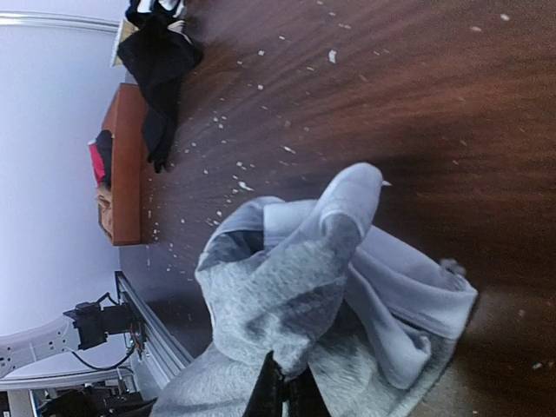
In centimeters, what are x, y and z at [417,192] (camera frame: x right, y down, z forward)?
(5.1, -0.5, 10.4)

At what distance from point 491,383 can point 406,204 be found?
0.078 m

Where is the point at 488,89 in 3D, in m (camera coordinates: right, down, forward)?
(0.071, -0.040, 0.079)

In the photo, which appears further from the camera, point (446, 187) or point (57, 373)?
point (57, 373)

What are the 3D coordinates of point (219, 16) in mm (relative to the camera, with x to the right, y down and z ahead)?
(-58, -176, 232)

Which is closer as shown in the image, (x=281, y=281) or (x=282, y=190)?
(x=281, y=281)

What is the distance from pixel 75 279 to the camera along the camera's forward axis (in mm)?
665

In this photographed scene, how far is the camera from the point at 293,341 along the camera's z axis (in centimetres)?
7.6

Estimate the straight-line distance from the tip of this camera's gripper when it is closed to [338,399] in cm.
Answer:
3.0

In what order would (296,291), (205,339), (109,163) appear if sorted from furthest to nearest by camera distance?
1. (109,163)
2. (205,339)
3. (296,291)

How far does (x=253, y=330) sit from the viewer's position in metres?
0.080

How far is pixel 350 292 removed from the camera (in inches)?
3.96

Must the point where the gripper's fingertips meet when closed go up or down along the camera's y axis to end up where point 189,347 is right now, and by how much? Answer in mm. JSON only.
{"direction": "down", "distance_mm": 105}

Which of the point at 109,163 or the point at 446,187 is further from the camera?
the point at 109,163

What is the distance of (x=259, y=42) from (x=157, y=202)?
0.254 m

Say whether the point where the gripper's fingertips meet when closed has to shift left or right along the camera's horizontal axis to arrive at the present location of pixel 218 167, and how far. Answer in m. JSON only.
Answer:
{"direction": "left", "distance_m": 0.051}

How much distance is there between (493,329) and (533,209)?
43mm

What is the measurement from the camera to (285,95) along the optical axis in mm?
162

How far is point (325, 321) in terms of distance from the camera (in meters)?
0.077

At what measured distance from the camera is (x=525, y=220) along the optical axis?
0.072 meters

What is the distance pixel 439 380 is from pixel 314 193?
104 millimetres

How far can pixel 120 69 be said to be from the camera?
695mm

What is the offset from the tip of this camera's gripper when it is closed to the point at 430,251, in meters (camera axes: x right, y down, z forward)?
(0.053, -0.038, 0.007)

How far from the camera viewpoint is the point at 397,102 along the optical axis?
10.8 cm

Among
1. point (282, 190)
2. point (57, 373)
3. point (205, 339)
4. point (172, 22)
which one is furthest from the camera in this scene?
point (57, 373)

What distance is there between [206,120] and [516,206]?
0.233 metres

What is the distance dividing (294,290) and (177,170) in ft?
0.843
